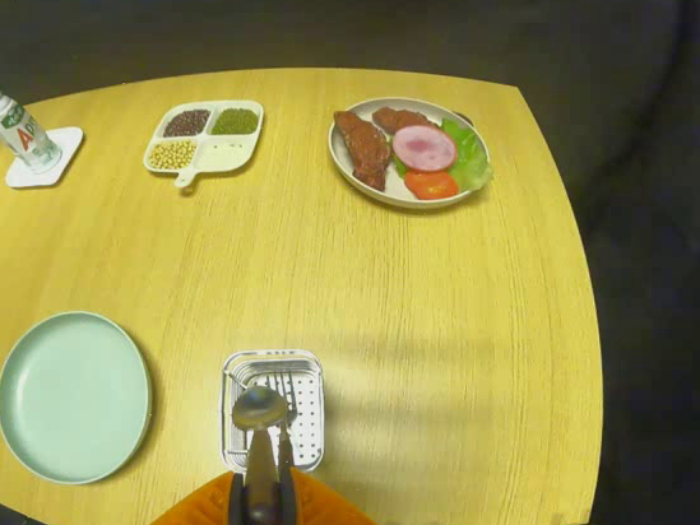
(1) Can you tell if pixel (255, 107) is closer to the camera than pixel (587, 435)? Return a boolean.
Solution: false
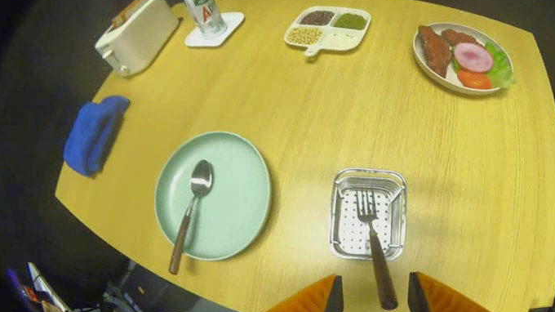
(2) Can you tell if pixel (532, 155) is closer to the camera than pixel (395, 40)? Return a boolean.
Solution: true
